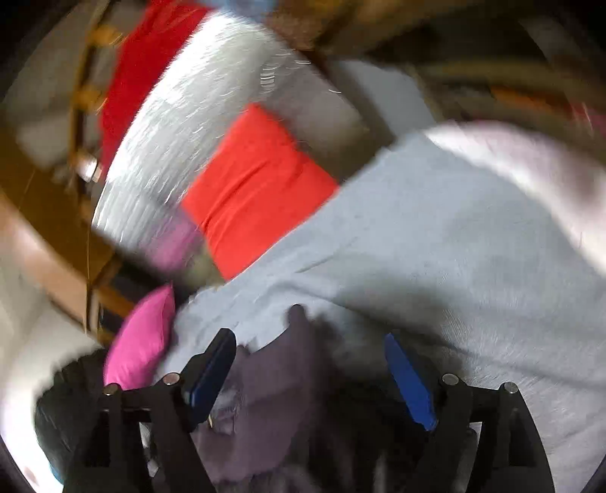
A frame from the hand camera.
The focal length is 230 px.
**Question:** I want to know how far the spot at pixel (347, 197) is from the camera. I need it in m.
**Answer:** ~0.397 m.

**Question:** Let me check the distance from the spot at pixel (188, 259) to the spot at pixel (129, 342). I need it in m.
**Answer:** ~0.466 m.

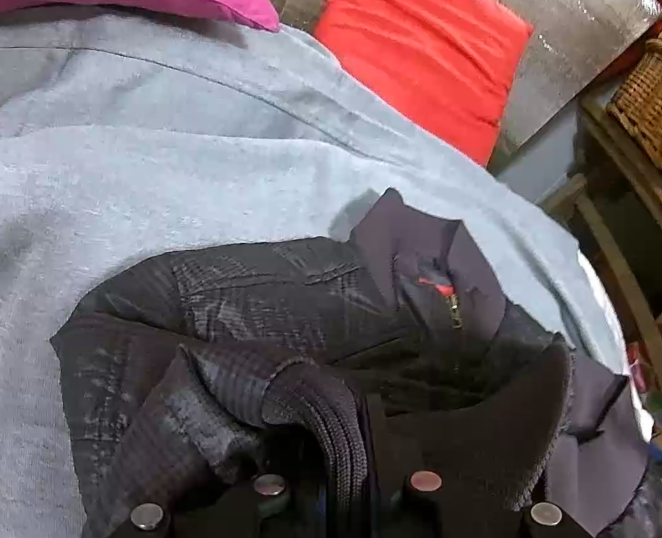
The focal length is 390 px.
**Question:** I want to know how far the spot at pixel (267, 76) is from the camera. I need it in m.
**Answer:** ~0.369 m.

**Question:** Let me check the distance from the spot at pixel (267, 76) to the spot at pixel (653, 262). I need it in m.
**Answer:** ~1.012 m.

